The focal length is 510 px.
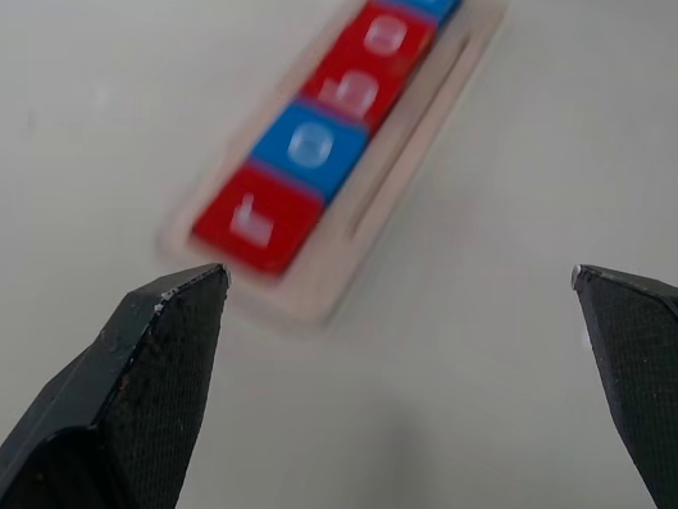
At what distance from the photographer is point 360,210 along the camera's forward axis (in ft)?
0.552

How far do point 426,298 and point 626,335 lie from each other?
8.0 centimetres

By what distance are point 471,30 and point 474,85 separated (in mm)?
29

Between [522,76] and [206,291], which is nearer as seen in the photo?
[206,291]

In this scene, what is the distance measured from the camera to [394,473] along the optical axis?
0.443 ft

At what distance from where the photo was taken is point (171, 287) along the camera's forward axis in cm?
7.9

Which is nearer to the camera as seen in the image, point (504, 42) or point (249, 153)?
point (249, 153)

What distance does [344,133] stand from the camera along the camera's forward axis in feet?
0.572

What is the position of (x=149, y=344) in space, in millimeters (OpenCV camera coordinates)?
(-25, 12, 67)

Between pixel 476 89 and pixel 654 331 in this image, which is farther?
pixel 476 89

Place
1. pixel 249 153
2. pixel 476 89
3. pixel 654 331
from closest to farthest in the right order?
1. pixel 654 331
2. pixel 249 153
3. pixel 476 89

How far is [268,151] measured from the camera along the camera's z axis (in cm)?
16.9

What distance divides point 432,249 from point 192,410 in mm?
105

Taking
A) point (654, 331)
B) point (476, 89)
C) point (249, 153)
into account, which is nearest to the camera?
point (654, 331)

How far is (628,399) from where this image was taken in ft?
0.264

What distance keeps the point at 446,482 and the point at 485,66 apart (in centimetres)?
16.0

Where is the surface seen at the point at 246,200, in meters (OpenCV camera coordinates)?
(-0.029, -0.017, 0.160)

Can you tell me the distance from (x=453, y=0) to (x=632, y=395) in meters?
0.185

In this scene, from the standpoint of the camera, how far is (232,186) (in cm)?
16.3

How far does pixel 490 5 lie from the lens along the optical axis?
21.9cm

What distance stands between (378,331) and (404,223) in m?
0.039

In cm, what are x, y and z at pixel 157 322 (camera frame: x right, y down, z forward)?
(-2.5, 0.9, 7.0)

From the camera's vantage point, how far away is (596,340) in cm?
9.2
